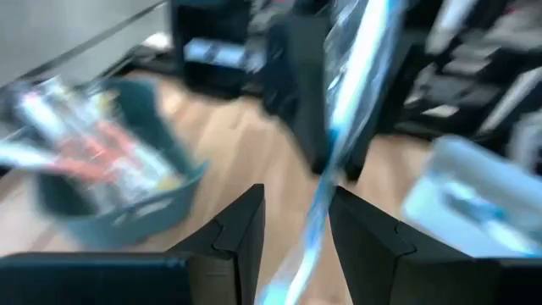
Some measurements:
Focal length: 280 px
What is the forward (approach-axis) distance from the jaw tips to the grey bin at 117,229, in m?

I'd say 0.113 m.

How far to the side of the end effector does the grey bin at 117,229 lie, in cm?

About 15.2 cm to the left, I think.

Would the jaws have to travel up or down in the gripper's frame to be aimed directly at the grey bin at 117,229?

You'd move down.

